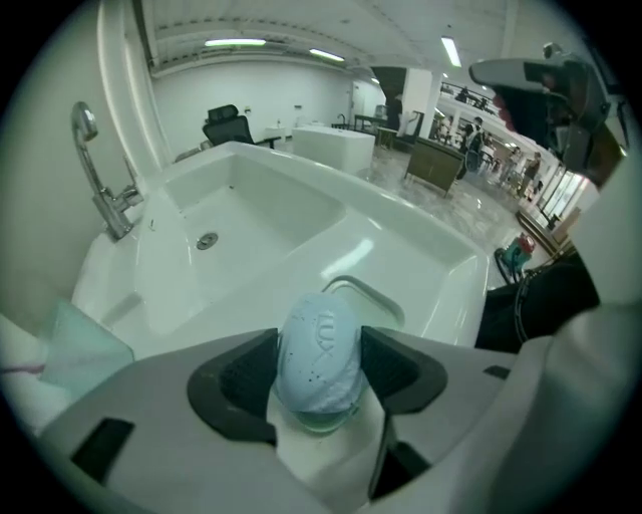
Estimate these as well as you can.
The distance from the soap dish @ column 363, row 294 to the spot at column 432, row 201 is 256.6 cm.
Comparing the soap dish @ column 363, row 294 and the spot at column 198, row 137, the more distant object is the spot at column 198, row 137.
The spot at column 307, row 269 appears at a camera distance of 16.1 cm.
